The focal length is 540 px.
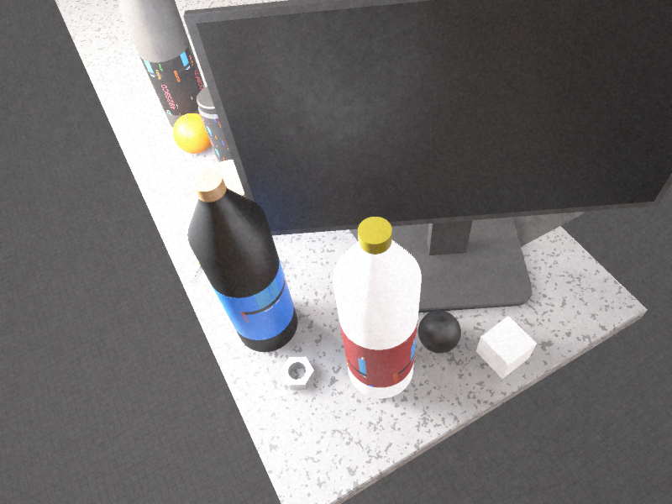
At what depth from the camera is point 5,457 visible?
1.622 meters

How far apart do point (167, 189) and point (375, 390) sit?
1.707 feet

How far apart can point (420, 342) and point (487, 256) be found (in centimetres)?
17.0

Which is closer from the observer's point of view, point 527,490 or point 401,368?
point 401,368

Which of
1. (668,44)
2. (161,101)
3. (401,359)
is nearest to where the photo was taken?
(668,44)

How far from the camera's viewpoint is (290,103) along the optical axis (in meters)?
0.548

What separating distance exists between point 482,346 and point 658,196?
298 mm

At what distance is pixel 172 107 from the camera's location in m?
0.976

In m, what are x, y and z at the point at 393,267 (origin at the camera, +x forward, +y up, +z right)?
(0.490, -0.014, 0.053)

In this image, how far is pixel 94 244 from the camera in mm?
2055

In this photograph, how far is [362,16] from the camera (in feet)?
1.546

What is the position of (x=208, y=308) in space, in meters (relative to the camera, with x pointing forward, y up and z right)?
(0.799, -0.085, -0.190)

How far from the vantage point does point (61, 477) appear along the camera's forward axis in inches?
61.96

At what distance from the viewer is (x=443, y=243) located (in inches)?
30.74

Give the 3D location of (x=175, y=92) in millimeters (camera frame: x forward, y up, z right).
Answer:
(948, 281, -283)

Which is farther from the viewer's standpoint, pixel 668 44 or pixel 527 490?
pixel 527 490

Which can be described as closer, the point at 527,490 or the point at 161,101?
the point at 161,101

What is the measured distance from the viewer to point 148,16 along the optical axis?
2.722 ft

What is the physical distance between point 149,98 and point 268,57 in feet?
2.223

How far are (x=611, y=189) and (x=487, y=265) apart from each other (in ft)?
0.636

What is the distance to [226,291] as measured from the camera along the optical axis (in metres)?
0.614

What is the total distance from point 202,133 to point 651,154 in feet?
2.253

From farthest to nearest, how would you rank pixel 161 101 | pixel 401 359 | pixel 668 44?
pixel 161 101
pixel 401 359
pixel 668 44
